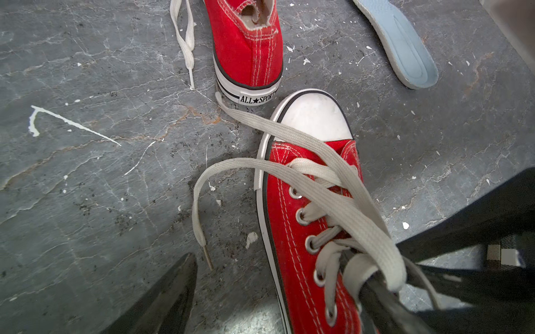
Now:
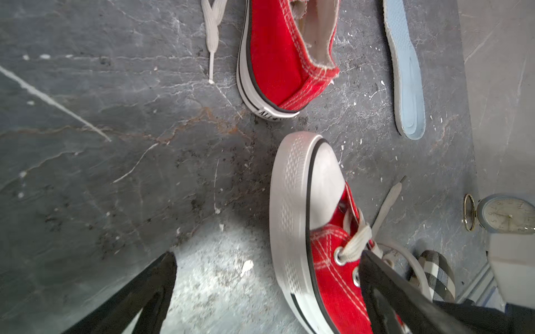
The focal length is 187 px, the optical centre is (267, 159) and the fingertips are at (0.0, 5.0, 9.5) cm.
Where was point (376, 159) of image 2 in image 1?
[384, 118]
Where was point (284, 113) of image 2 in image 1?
[258, 90]
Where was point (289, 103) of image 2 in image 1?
[254, 76]
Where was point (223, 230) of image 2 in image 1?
[220, 205]
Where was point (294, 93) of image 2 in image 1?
[252, 64]
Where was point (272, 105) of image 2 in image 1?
[245, 86]
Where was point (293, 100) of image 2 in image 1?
[255, 71]
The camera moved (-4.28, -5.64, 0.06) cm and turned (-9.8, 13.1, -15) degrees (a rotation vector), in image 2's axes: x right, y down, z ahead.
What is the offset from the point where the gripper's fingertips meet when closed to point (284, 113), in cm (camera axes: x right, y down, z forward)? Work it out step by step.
Match in image 1: (258, 90)
Lens distortion: small
Without the rotation = (258, 90) rotated by (9.8, -13.1, 15) degrees = (237, 43)
Shift in y = 43 − 113 = -70 px
Pixels from centre = 43 − 159 = -116 px
Depth = (focal length × move down − pixels from centre × move ahead) ÷ shift = (187 × (-5.64) − (-116) × 0.06) ÷ (-70) = (-1054.68 − (-6.96)) ÷ (-70) = -1047.72 ÷ (-70) = 15.0 cm
Right of the camera ≈ 1.4 cm
Down from the camera ≈ -3.4 cm
Offset = (right, down, depth) − fingertips = (1.4, -3.4, 15.0) − (0.0, 5.0, 9.5) = (1.4, -8.4, 5.5) cm
Between the fingers? no
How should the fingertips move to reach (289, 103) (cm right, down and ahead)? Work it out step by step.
Match in image 1: (254, 76)
Lens distortion: small
Without the rotation = (254, 76) rotated by (9.8, -13.1, 15) degrees = (236, 24)
Shift in y = 24 − 103 = -79 px
Pixels from centre = 24 − 159 = -135 px
Depth = (focal length × move down − pixels from centre × move ahead) ÷ shift = (187 × (-5.64) − (-135) × 0.06) ÷ (-79) = (-1054.68 − (-8.1)) ÷ (-79) = -1046.58 ÷ (-79) = 13.2 cm
Right of the camera ≈ 1.6 cm
Down from the camera ≈ -3.7 cm
Offset = (right, down, depth) − fingertips = (1.6, -3.7, 13.2) − (0.0, 5.0, 9.5) = (1.6, -8.7, 3.7) cm
Between the fingers? no
